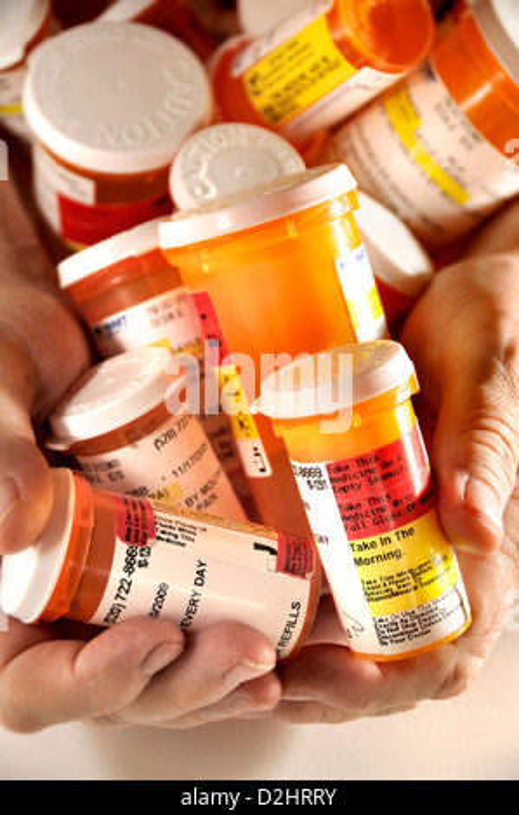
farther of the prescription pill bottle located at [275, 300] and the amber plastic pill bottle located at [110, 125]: the amber plastic pill bottle
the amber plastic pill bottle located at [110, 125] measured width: 4.3 centimetres
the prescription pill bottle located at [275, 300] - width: 4.2 centimetres
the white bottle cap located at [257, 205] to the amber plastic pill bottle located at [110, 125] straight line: 7.5 centimetres
